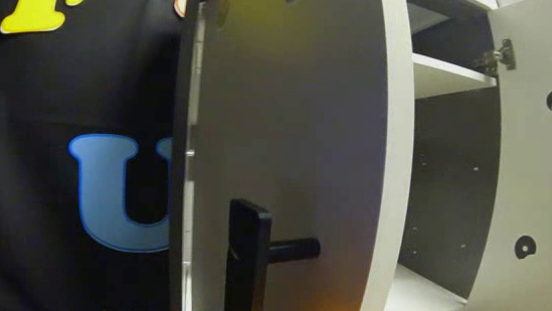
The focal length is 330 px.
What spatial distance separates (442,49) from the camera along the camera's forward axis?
58.4 cm

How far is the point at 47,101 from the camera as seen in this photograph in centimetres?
52.9

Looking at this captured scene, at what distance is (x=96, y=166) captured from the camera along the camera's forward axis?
569 mm

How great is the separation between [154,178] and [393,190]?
57.9 cm

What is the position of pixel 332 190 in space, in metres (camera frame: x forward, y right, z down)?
(0.140, 0.025, 0.017)

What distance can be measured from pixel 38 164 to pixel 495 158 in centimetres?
85.6

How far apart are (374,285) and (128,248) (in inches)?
23.84

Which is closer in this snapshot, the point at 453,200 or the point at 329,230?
the point at 329,230

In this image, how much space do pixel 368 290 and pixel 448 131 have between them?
1.905 feet

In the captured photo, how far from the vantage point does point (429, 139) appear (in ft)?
2.13

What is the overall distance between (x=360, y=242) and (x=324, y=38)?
4.22 inches

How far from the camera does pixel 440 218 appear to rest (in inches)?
23.31

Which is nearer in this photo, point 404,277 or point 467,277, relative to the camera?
point 467,277

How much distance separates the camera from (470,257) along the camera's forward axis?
1.610 feet

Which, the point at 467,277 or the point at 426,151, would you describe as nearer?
the point at 467,277

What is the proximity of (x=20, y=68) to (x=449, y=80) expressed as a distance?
827mm

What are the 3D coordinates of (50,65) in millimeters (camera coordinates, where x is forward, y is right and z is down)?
(532, -465, -224)

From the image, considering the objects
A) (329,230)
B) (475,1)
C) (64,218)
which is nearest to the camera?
(329,230)

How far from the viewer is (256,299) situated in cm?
10.9

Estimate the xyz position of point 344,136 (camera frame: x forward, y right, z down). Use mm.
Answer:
(137, 30, -9)

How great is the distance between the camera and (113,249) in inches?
22.69

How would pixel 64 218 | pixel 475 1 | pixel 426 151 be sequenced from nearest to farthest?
pixel 475 1
pixel 64 218
pixel 426 151

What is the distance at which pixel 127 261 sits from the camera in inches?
23.11
